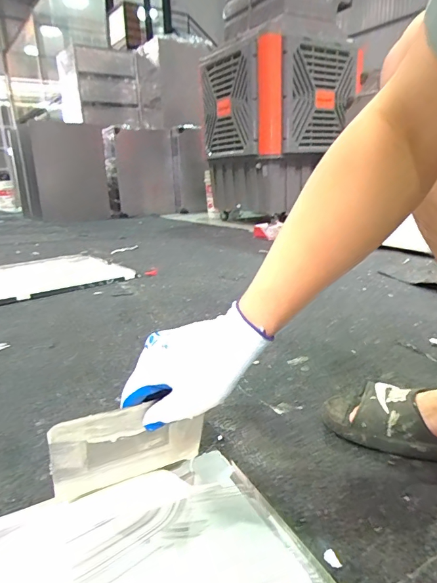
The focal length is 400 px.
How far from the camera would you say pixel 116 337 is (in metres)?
0.875

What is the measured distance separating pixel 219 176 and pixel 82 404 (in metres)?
2.043

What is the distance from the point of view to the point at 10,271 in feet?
4.913

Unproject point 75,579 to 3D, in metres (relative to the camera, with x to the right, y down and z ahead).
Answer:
(-0.126, 0.255, 0.358)

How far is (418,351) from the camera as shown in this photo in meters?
0.763

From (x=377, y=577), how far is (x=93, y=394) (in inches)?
18.28

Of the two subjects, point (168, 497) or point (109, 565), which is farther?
point (168, 497)

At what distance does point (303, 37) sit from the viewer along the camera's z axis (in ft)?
6.759

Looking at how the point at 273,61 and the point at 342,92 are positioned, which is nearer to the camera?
the point at 273,61

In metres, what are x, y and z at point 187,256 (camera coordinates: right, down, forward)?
(-0.127, -0.144, 1.653)

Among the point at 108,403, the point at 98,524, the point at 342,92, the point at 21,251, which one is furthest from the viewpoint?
the point at 342,92

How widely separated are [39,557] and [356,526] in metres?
0.307

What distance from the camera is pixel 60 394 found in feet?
2.161

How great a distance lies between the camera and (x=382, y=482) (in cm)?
45.5

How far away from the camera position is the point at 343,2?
2.131 m

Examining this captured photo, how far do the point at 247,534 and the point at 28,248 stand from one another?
1.810m

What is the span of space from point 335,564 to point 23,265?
147.7cm

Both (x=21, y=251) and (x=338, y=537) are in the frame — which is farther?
(x=21, y=251)

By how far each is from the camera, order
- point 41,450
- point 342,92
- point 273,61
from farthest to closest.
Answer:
point 342,92, point 273,61, point 41,450

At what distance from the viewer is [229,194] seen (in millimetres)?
2589

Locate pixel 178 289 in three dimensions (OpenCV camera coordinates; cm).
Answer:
(-12.0, -0.7, 119.8)

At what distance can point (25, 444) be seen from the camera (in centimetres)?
54.0

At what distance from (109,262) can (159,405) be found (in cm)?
124.9
